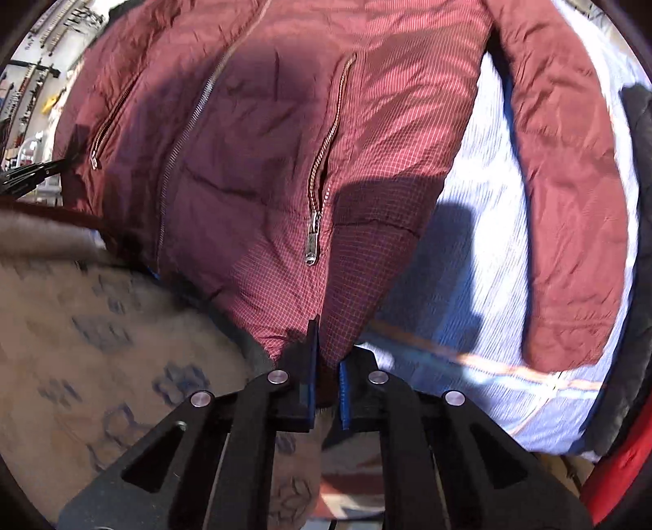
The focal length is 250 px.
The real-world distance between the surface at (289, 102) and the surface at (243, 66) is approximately 6.5 cm.
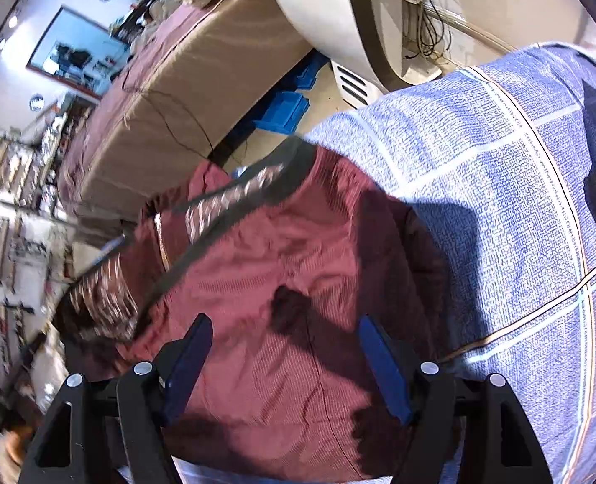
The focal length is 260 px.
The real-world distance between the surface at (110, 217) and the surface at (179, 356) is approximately 124.3 cm.
